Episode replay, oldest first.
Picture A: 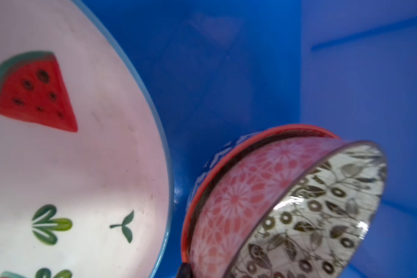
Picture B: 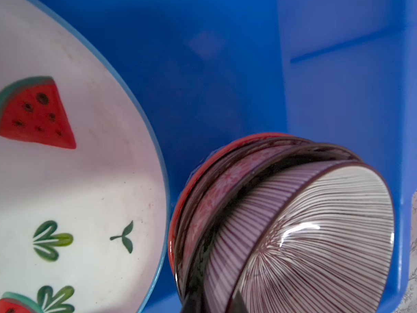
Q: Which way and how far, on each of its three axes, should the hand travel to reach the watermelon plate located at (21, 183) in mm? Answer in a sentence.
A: Using the gripper's own axes, the move from the fingertips to the watermelon plate located at (21, 183) is 95 millimeters left, 30 millimeters up and 38 millimeters forward.
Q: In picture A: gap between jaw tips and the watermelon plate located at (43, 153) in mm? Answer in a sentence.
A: From the end effector fingertips to the watermelon plate located at (43, 153) it is 91 millimeters.
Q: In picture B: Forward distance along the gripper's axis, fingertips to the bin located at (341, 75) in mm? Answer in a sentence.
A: Measured along the approach axis, the fingertips are short of the bin located at (341, 75) by 101 millimeters.
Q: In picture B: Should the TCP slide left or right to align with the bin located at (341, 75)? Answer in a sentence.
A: To bring the tool in line with the bin located at (341, 75), nudge it right.
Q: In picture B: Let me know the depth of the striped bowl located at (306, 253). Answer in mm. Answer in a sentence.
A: The estimated depth of the striped bowl located at (306, 253) from the camera is 140 millimeters.
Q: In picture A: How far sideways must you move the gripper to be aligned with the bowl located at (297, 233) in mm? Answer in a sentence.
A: The lateral shift required before the jaws line up with the bowl located at (297, 233) is 69 millimeters right.
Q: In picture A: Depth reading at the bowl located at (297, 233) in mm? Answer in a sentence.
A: The bowl located at (297, 233) is at a depth of 145 millimeters.
